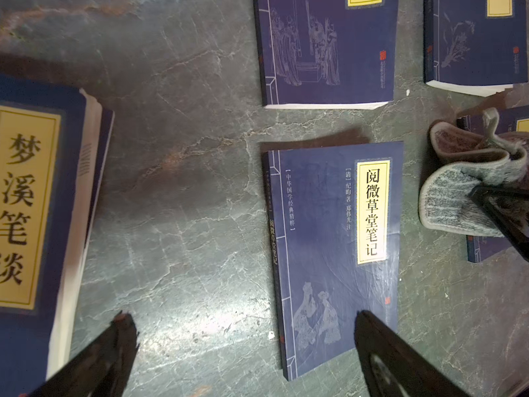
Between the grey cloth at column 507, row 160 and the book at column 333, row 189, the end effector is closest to the book.
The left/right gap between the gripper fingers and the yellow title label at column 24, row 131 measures 11.0 cm to the left.
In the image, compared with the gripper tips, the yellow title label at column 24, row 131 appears higher.
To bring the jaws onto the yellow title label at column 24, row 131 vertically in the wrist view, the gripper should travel 6.5 cm up.
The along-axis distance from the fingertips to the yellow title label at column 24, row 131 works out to 5.0 cm.
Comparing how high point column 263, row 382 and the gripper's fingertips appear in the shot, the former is lower.
